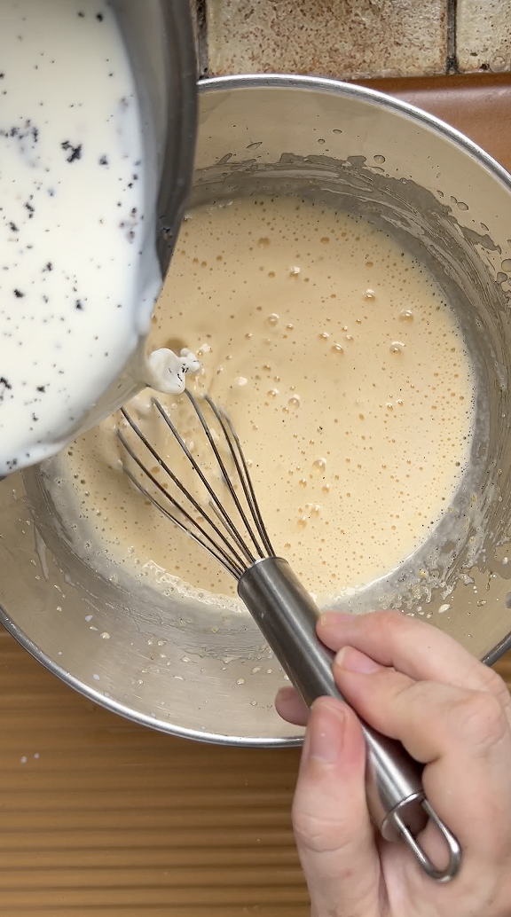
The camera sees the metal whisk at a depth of 0.329 metres.
